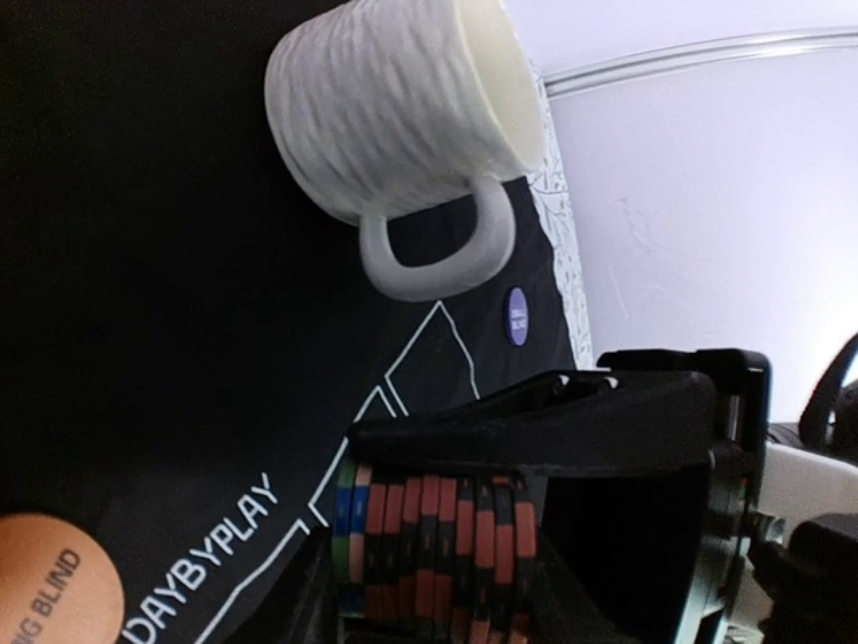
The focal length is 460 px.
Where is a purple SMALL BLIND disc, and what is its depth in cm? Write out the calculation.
Location: (516, 302)
Edge pixels: (517, 287), (517, 345)
Size in pixels = 345 - 287 = 58 px
Real size ≈ 4.7 cm
Distance = focal length · real size / size in pixels = 460 · 4.7 / 58 = 37.3 cm
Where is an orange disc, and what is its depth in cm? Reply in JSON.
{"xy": [75, 582], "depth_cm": 8.0}
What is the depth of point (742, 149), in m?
0.541
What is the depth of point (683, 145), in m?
0.588
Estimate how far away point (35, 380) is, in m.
0.084
